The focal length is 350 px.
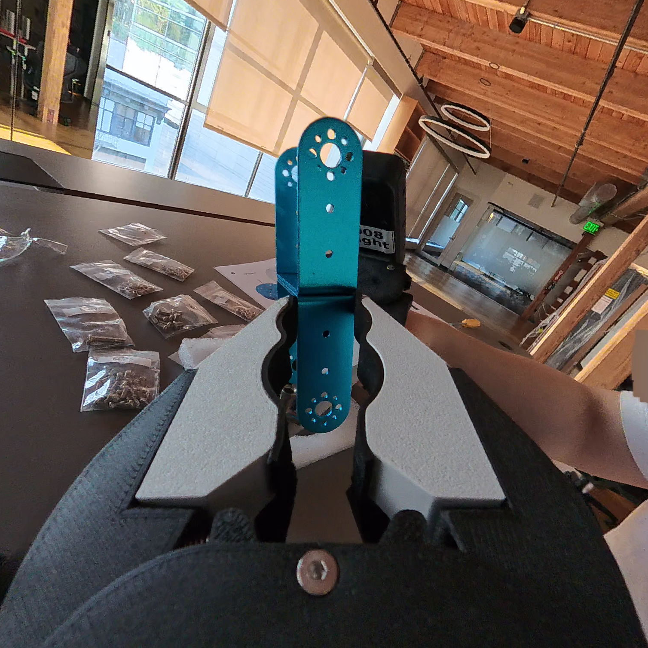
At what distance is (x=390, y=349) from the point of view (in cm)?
10.1

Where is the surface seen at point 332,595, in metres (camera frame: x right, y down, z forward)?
(0.001, 0.038, 0.047)

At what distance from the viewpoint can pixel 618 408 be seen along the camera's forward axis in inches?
13.54

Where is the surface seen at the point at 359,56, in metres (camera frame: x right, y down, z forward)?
(0.490, -3.639, 4.801)

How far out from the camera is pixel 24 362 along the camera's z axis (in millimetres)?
199

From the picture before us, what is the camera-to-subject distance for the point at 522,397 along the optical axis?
349 mm

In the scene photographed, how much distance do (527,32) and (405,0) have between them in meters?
1.716

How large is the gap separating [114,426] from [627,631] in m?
0.211

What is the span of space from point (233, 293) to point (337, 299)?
272mm

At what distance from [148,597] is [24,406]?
18.2 centimetres

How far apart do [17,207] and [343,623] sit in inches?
17.72

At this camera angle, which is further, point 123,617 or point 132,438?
point 132,438

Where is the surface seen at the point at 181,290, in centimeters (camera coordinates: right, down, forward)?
(-14.1, -3.3, 34.6)

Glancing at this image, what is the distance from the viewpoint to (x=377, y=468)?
0.227 ft

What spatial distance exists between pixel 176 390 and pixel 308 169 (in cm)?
8.7

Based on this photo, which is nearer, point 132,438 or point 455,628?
point 455,628

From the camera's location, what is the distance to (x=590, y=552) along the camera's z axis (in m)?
0.054

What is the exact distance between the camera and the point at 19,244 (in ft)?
0.926

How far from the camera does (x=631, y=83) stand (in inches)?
144.22

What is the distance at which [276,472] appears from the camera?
2.84 inches
